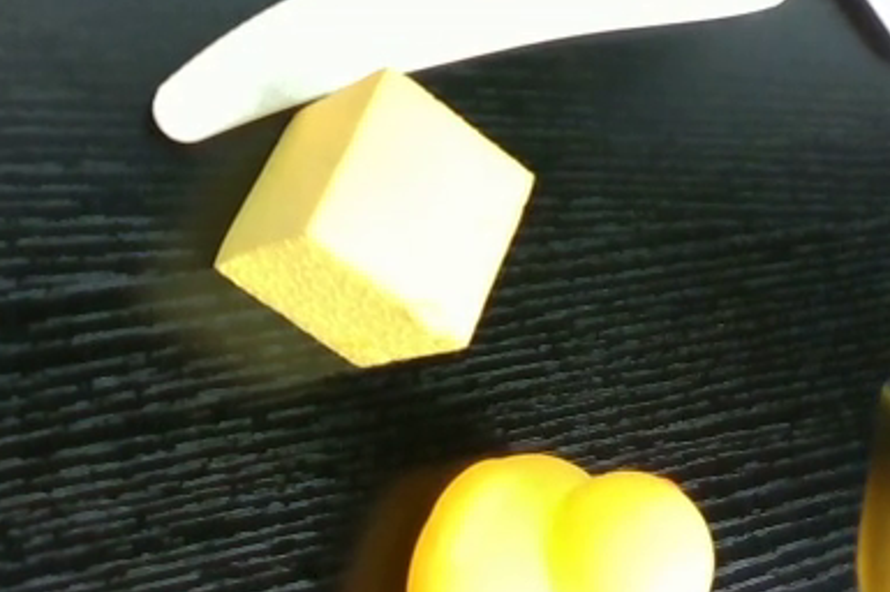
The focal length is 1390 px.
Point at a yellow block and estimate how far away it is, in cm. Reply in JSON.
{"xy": [377, 223], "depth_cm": 22.4}
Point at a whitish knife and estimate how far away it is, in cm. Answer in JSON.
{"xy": [412, 15], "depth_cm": 28.1}
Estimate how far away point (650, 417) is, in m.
0.295
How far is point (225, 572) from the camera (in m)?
0.234
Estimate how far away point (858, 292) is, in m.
0.343
